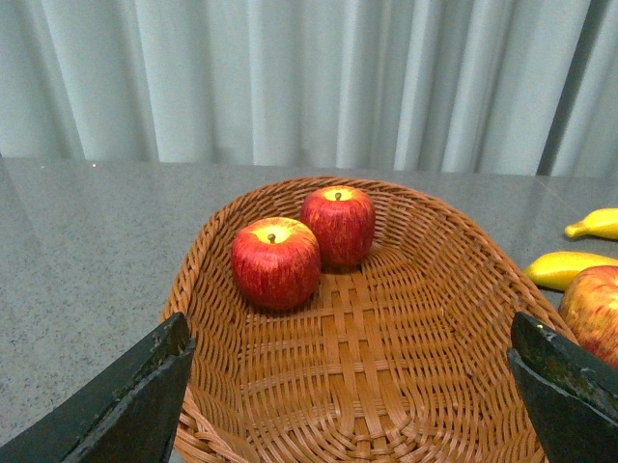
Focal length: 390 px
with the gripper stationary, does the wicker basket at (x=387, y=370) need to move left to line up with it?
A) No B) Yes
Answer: B
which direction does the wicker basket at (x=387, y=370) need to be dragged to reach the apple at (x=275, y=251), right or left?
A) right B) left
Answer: B
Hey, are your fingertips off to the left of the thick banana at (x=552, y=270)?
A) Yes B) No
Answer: A
